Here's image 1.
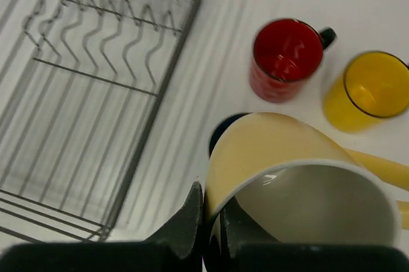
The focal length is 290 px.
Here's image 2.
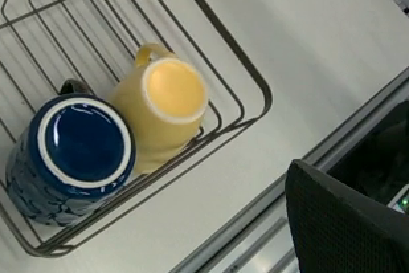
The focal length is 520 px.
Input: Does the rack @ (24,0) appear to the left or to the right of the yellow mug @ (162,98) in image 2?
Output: Left.
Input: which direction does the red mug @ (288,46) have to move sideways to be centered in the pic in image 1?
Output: Left.
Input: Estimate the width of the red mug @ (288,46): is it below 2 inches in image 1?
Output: No.
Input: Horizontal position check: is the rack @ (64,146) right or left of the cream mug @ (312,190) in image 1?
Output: Left.
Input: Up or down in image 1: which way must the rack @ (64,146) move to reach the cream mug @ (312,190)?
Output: Down.
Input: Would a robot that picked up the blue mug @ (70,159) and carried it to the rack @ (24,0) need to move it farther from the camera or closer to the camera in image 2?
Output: Farther.
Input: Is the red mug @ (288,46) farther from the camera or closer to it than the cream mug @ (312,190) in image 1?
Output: Farther.
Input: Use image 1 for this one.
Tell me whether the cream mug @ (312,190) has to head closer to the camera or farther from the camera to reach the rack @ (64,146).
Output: Farther.
